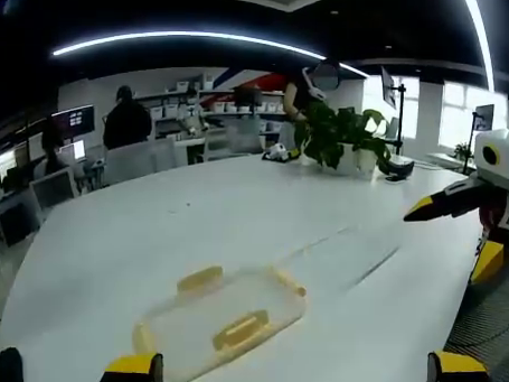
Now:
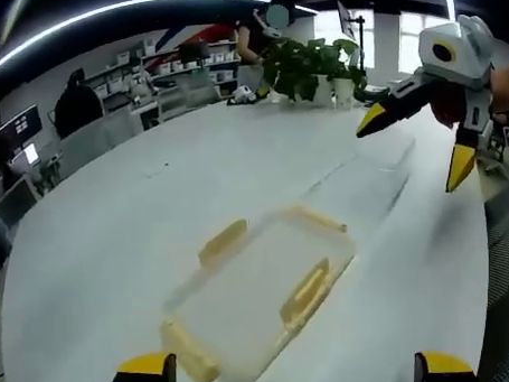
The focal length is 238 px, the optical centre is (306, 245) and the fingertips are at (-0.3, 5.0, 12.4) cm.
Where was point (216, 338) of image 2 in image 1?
[168, 347]
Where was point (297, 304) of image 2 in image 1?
[228, 338]
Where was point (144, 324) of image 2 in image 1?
[123, 324]
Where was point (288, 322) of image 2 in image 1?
[218, 349]
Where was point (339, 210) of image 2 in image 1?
[310, 276]
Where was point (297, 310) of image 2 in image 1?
[229, 343]
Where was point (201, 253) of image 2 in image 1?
[180, 284]
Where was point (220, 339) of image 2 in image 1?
[171, 349]
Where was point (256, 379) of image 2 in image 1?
out of view
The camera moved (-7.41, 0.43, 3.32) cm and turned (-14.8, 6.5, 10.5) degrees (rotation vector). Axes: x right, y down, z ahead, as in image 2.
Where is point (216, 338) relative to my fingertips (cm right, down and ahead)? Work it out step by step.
Same point in image 1: (168, 347)
Lens distortion: too large to triangulate
Depth ≈ 17.0 cm
Right of the camera ≈ -7.2 cm
Down from the camera ≈ 7.4 cm
From the fingertips = (right, down, depth) − fingertips = (-7.2, 7.4, 17.0) − (-0.3, 5.0, 12.4) = (-6.9, 2.4, 4.6) cm
Between the fingers? no
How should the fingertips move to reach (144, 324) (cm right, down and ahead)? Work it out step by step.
Same point in image 1: (123, 324)
Lens distortion: too large to triangulate
Depth ≈ 17.5 cm
Right of the camera ≈ -15.1 cm
Down from the camera ≈ 7.4 cm
From the fingertips = (right, down, depth) − fingertips = (-15.1, 7.4, 17.5) − (-0.3, 5.0, 12.4) = (-14.8, 2.4, 5.1) cm
Between the fingers? no
